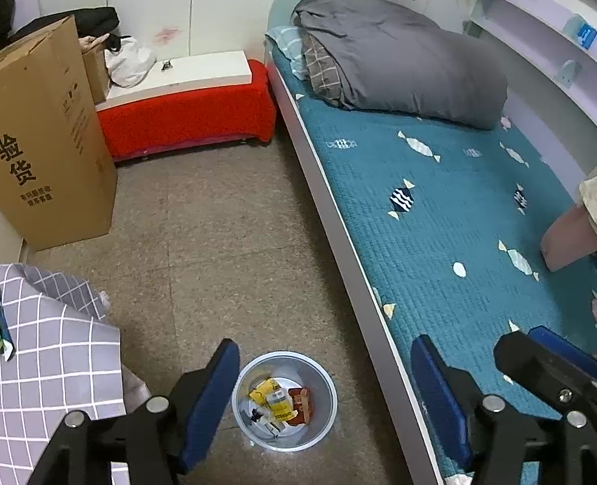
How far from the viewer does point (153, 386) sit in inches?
32.49

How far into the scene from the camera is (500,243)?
761mm

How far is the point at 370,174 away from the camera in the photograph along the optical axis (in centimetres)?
83.5

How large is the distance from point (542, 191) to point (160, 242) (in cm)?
155.9

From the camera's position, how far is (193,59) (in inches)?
47.71

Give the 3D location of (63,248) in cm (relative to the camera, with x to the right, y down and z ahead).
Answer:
(-101.5, 0.4, 103.7)

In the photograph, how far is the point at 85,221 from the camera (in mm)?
1009

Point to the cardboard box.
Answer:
(38, 144)

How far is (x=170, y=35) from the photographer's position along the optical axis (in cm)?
111.6

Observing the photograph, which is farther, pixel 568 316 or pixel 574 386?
pixel 568 316

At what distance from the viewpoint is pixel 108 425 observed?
66 mm

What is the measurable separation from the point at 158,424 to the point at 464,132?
4.383 feet

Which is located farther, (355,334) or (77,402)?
(355,334)

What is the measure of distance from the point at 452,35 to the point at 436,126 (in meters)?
0.43

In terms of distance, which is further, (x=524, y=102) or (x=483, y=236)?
(x=524, y=102)

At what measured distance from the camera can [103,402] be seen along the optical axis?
0.22 meters

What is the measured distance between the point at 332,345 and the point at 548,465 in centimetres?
97.2

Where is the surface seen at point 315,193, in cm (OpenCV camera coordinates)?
(5.2, -15.2, 93.7)

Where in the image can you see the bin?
(241, 400)
